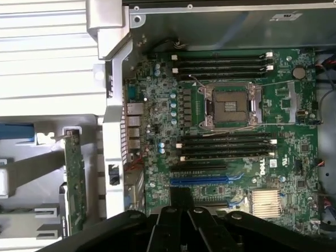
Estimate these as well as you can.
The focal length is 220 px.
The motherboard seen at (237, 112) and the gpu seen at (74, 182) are 10.5 in apart.
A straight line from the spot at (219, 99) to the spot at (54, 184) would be 12.2 in long.
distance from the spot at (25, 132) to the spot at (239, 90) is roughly 13.0 in
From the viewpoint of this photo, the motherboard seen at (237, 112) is 14.0 in away.
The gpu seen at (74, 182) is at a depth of 12.3 in.
